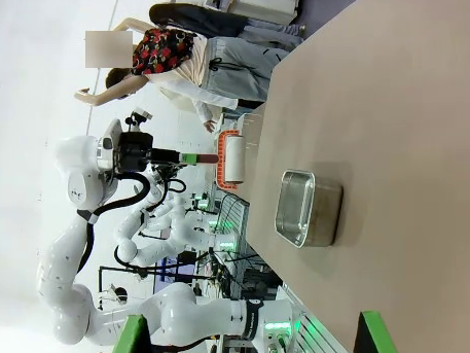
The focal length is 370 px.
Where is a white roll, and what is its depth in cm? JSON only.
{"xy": [233, 166], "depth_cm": 82.3}
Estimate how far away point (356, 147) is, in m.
0.574
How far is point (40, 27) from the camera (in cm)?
367.2
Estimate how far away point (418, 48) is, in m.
0.424
